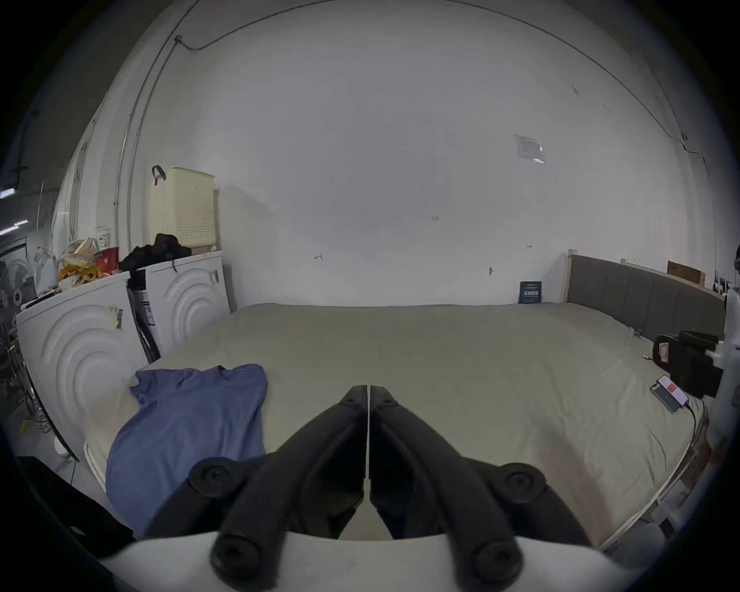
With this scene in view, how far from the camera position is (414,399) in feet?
1.47

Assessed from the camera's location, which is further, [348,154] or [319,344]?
[348,154]

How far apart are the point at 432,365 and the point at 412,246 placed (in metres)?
0.72

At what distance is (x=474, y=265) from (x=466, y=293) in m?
0.16

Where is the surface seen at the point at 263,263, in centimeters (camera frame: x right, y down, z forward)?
(-65.3, -20.3, 121.6)

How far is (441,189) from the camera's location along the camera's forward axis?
1.04 metres

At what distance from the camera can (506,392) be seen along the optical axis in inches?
16.79

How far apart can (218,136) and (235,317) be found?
1.28 meters

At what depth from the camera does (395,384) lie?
50.3cm

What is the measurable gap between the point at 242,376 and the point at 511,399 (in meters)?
0.67

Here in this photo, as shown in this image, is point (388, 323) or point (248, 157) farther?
point (248, 157)

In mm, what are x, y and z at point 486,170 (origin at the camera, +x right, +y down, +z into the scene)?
(651, -710, 980)

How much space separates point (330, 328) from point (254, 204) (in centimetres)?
91.4

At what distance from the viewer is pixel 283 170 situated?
3.484 feet

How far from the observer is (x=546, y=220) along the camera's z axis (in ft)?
3.30

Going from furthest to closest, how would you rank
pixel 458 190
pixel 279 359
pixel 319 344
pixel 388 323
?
pixel 458 190
pixel 388 323
pixel 319 344
pixel 279 359

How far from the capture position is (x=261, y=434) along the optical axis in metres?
0.34

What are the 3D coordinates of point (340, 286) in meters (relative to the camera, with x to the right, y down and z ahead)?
(-0.169, -0.057, 1.212)

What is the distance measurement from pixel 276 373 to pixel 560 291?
1.64 meters

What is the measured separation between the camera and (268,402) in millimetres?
426

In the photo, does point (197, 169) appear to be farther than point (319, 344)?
Yes

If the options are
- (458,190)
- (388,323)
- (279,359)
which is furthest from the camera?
(458,190)

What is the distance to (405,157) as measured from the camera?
100.7 centimetres
